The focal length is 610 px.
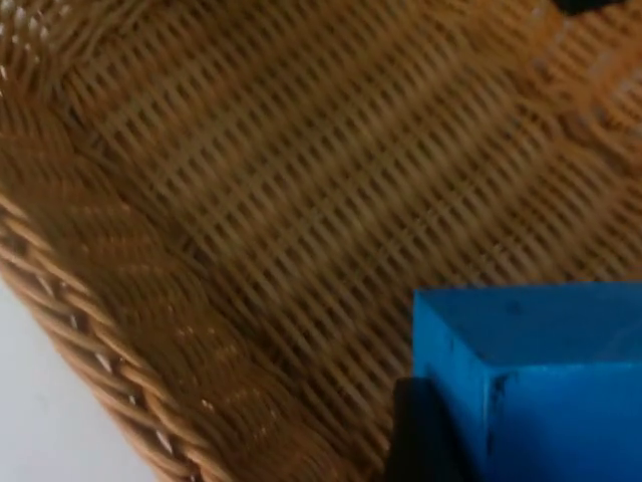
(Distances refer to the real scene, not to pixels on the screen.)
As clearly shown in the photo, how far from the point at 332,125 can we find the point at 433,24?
54mm

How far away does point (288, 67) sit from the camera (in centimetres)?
22.5

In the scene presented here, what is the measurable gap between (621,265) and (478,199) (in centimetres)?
5.0

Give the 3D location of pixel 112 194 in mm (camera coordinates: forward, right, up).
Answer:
(209, -72, 20)

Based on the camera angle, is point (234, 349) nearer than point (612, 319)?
No

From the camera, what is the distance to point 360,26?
0.750ft

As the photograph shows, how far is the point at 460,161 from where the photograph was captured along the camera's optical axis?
0.213 meters

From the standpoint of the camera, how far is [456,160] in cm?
21.3

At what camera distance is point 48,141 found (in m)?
0.206

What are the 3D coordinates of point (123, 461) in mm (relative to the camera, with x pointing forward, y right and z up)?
(200, -65, -67)

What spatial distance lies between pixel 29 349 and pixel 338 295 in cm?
10.7

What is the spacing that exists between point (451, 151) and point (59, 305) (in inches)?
5.30

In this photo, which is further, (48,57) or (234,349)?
(48,57)

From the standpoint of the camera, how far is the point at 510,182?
0.210 metres

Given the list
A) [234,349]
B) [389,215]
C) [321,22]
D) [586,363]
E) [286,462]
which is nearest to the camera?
[586,363]

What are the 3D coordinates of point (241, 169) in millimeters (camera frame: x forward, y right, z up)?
(215, -29, 29)

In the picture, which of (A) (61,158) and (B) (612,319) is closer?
(B) (612,319)

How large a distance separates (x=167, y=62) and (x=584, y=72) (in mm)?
145

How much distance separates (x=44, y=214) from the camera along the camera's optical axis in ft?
0.544

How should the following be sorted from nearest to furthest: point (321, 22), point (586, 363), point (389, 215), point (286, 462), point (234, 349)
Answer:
point (586, 363) → point (286, 462) → point (234, 349) → point (389, 215) → point (321, 22)

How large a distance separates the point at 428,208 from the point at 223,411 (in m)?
0.097

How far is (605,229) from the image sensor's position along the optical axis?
0.668ft

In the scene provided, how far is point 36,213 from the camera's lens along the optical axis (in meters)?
0.163
